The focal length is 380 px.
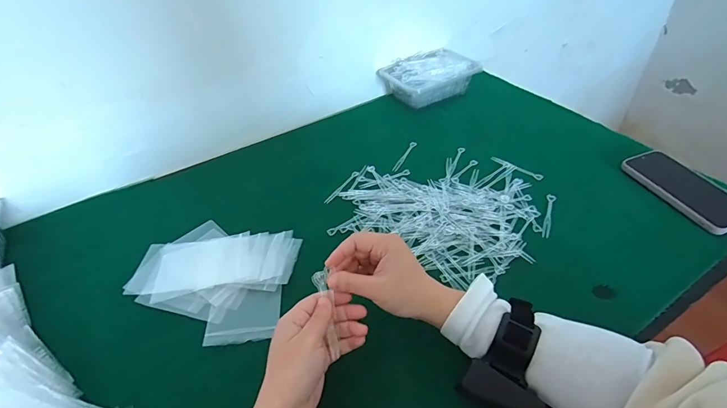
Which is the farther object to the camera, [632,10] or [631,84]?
[631,84]

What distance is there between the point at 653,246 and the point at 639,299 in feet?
0.275

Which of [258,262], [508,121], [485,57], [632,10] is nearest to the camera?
[258,262]

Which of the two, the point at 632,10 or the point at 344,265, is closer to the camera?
the point at 344,265

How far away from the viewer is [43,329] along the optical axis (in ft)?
1.464

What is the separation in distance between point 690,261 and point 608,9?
0.853 metres

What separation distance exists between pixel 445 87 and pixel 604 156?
302mm

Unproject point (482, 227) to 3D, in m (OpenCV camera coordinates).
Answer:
(0.160, 0.032, 0.512)

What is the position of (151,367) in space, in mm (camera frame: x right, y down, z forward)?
(-224, 174, 414)

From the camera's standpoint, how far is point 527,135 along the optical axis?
70.0 cm

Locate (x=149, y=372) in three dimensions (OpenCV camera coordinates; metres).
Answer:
(-0.225, 0.177, 0.412)

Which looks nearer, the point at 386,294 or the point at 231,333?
the point at 386,294

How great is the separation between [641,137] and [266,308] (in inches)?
61.48

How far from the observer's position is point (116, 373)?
1.340 feet

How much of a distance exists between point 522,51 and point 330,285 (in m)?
0.900

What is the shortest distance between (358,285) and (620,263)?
1.051ft

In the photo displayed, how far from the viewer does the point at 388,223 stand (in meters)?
0.538

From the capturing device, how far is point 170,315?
0.457 meters

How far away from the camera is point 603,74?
119.6 centimetres

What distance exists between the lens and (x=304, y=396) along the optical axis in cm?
32.3

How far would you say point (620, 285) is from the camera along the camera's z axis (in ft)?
1.430

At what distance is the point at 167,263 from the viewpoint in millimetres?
516

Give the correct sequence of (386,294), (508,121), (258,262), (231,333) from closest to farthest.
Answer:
1. (386,294)
2. (231,333)
3. (258,262)
4. (508,121)
